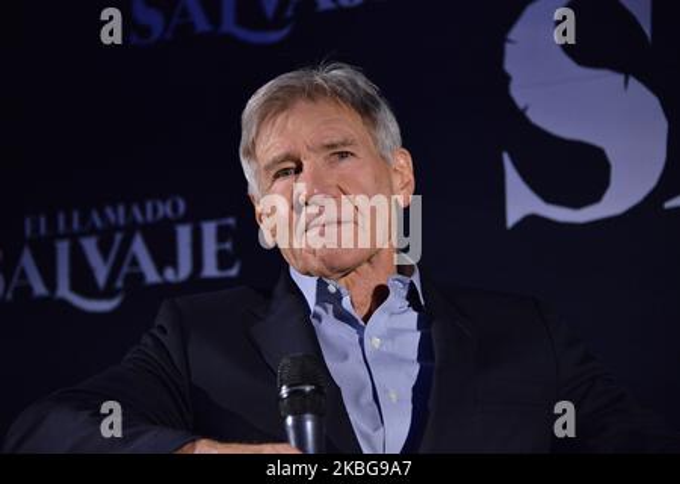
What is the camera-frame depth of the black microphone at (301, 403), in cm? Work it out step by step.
Opposite edges: (298, 354), (306, 453)
Actual size across the line of sight ≈ 8.8 cm
Apparent size = √((306 − 298)² + (453 − 354)²) = 99 px
Focal length ≈ 3040 px
Distance from the camera = focal length × actual size / apparent size = 3040 × 8.8 / 99 = 270.2 cm
